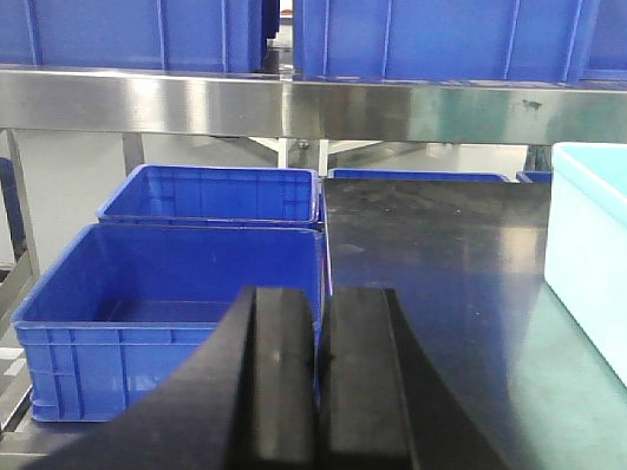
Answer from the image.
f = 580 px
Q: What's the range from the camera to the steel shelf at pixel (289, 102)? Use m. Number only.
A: 0.580
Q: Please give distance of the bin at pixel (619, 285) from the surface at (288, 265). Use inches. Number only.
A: 32.1
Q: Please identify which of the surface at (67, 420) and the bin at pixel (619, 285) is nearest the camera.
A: bin at pixel (619, 285)
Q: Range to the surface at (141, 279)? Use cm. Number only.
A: 108.2
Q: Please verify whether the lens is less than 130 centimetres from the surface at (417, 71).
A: yes
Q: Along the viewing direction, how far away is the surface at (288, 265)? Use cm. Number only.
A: 111.8
